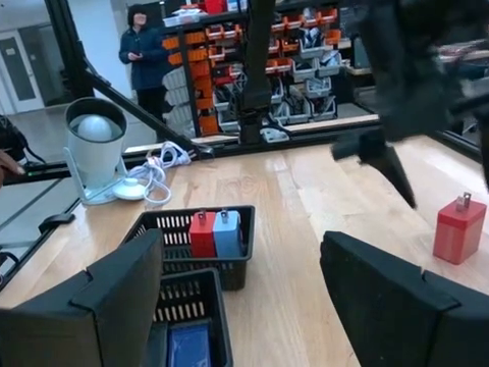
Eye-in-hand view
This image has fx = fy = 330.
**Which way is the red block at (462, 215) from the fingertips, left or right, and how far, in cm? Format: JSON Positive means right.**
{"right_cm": 24.4}

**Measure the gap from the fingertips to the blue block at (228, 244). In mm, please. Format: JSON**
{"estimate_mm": 268}

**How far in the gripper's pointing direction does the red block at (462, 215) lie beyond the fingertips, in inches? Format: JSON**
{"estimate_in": 7.9}

